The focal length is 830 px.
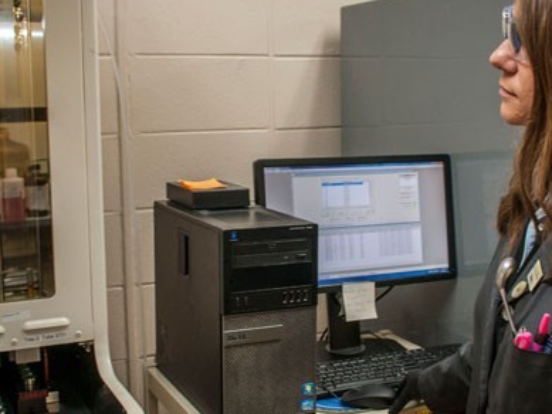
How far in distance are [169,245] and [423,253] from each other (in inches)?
28.7

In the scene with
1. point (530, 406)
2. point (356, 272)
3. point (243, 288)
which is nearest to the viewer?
point (530, 406)

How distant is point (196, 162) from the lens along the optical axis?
2341 millimetres

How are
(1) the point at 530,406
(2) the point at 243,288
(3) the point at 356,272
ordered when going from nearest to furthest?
(1) the point at 530,406 < (2) the point at 243,288 < (3) the point at 356,272

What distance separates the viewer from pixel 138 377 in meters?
2.29

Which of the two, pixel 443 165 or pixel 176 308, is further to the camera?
pixel 443 165

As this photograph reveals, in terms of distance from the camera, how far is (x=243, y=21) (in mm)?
2363

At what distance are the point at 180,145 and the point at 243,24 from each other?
1.28ft

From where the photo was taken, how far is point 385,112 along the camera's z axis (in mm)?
2368

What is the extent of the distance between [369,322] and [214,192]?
0.82 meters

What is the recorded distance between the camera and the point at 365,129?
2447 millimetres

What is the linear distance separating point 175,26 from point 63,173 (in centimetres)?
78

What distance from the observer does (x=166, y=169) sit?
2304 millimetres

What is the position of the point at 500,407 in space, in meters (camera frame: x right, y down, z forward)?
(0.34, 0.30, 1.24)

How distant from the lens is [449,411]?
1730mm

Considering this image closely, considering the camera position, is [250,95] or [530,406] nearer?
[530,406]

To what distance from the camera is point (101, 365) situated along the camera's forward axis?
1689 mm

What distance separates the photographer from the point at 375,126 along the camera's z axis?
2.42 m

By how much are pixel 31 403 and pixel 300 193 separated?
2.70 feet

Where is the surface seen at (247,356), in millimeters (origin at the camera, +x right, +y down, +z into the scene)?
(-57, 299, 1644)

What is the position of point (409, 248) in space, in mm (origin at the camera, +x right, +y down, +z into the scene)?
(358, 113, 2237)

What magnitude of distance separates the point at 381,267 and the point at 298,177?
34 centimetres
